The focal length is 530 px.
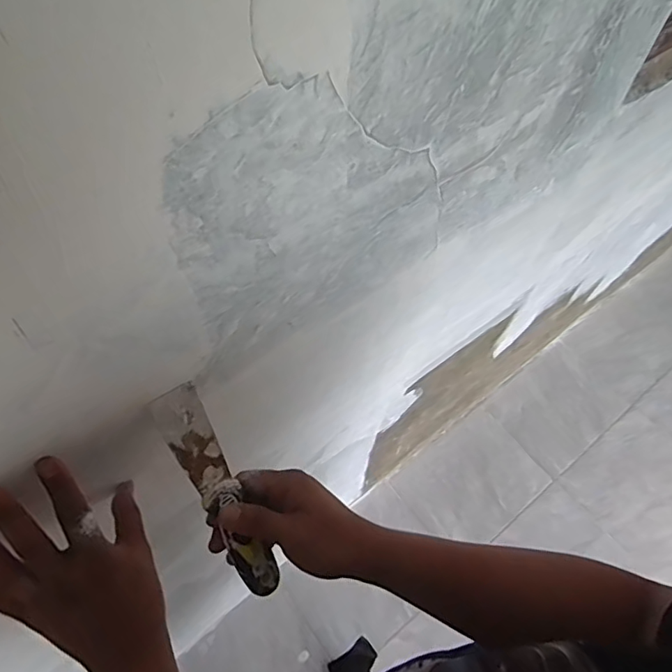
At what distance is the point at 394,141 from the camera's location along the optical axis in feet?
1.111

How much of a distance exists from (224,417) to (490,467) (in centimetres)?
120.9

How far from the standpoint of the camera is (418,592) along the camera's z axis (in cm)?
43.0

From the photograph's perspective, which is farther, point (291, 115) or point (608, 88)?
point (608, 88)

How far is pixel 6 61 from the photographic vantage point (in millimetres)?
170

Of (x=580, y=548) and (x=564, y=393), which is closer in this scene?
(x=580, y=548)

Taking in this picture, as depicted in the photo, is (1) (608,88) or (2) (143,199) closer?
(2) (143,199)

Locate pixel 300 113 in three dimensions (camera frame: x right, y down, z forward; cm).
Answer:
(-1.8, -11.4, 26.9)

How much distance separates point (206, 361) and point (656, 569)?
1449 mm

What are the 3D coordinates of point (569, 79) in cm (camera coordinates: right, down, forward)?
(19.0, -21.0, 42.8)

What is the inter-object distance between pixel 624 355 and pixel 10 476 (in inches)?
68.92

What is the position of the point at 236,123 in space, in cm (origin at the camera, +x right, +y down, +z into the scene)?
(-4.7, -10.0, 24.7)

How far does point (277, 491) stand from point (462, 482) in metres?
1.160

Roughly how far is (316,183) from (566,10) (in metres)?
0.215

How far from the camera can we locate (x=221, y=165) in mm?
261

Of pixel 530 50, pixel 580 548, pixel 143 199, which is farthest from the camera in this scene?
pixel 580 548

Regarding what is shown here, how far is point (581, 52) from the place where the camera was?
0.410 metres

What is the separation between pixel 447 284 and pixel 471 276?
0.053 meters

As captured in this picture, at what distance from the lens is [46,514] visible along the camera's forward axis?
0.352m

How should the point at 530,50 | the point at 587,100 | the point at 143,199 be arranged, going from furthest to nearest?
1. the point at 587,100
2. the point at 530,50
3. the point at 143,199

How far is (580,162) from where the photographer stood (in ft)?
1.940

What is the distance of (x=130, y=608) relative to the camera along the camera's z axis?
1.221 ft

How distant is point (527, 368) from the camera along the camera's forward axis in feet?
5.360
